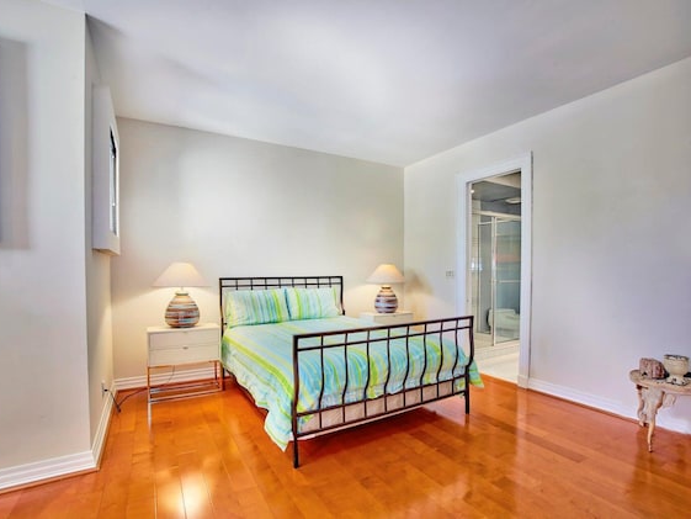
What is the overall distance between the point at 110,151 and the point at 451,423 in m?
3.22

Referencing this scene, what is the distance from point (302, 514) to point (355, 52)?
2.78 metres

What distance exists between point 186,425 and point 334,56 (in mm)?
2941

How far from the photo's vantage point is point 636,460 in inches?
88.6

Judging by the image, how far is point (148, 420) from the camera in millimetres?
2954

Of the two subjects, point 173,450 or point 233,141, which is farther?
point 233,141

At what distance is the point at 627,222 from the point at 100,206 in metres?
3.88

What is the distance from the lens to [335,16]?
219 cm

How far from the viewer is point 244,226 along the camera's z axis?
166 inches

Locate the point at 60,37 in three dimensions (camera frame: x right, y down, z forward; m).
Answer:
(-1.63, -1.27, 2.16)

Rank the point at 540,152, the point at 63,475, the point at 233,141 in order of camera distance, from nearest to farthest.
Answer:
the point at 63,475, the point at 540,152, the point at 233,141

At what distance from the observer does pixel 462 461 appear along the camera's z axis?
89.2 inches

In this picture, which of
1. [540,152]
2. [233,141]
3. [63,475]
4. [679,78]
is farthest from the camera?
[233,141]

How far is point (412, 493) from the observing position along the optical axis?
6.42 feet

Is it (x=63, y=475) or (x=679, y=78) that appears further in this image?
(x=679, y=78)

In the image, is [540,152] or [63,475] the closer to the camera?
[63,475]

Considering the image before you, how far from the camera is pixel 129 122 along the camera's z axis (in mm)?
3704

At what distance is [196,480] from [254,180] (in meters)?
3.07

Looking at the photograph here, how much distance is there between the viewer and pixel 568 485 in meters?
2.01

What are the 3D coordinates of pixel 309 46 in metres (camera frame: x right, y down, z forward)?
(-0.24, -1.43, 2.47)

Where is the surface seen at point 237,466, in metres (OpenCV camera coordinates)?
(-0.65, 1.26, 2.26)

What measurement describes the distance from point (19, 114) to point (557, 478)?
3.62 meters

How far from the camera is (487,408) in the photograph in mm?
3116
